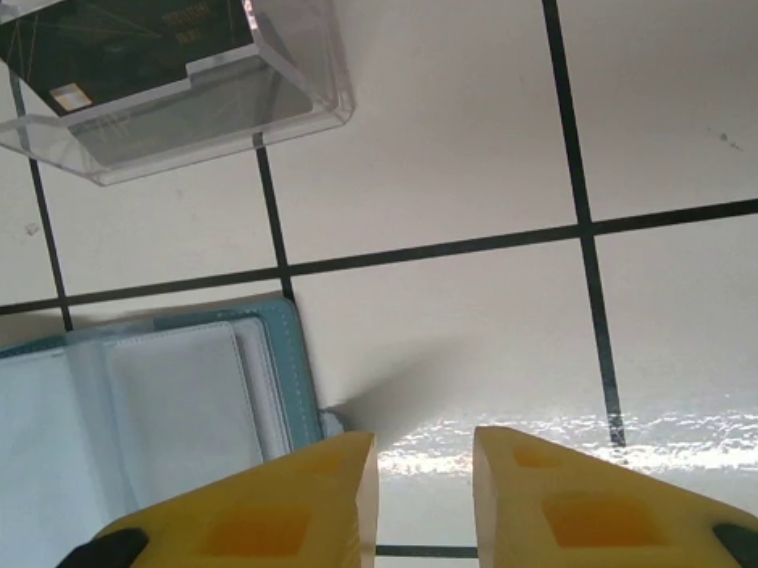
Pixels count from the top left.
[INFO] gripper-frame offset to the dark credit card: 8.7 centimetres to the left, then 3.9 centimetres up, then 12.0 centimetres forward.
